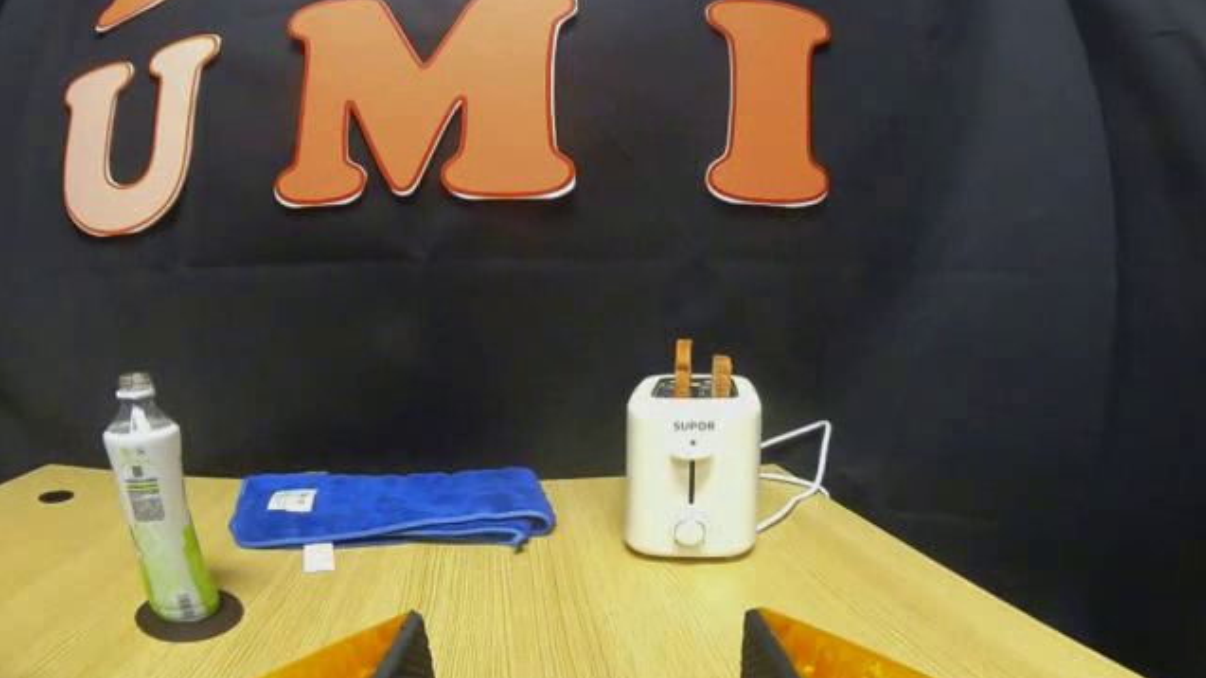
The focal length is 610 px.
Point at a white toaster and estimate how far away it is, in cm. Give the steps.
Pixel: (688, 440)
Edges: (627, 464), (760, 468)
Size in pixels = √((760 - 627)² + (468 - 464)²) = 133 px
Real size ≈ 12.7 cm
Depth = focal length × real size / size in pixels = 610 × 12.7 / 133 = 58.2 cm
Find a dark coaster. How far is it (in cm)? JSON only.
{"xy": [158, 624], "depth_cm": 35.5}
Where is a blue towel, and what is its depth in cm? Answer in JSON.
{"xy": [468, 506], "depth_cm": 64.1}
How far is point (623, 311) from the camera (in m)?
0.766
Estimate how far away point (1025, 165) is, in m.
0.653
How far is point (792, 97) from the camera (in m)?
0.705
